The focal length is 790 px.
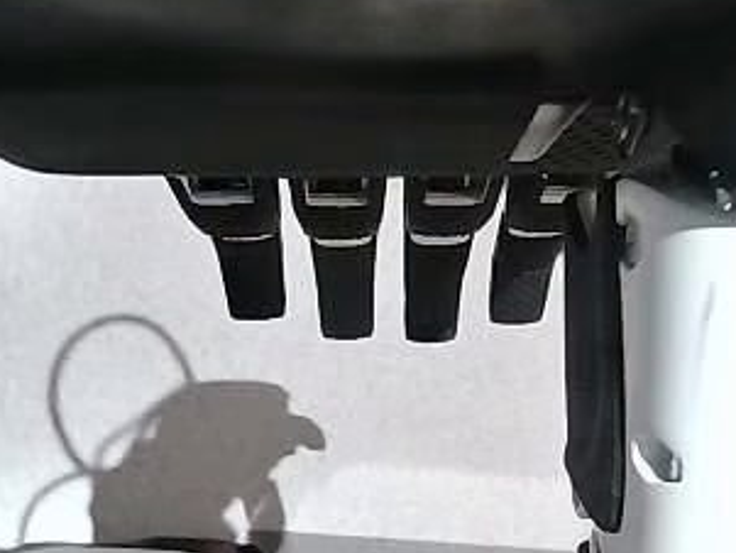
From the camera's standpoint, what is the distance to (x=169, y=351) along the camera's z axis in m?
0.59

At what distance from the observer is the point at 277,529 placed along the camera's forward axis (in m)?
0.56

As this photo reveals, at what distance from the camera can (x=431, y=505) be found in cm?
60.1

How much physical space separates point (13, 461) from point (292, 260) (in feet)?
0.82

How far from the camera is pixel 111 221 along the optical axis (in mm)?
609

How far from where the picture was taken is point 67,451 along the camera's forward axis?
21.37 inches

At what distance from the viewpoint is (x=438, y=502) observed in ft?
1.98

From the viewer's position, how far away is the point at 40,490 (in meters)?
0.53

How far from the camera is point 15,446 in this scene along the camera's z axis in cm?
53.5

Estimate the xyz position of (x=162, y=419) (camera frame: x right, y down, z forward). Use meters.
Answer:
(-0.148, 0.104, 0.567)

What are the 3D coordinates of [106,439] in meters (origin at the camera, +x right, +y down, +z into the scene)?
(-0.184, 0.115, 0.553)

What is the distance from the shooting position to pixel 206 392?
584 millimetres

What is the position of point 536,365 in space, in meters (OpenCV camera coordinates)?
(0.144, 0.077, 0.669)
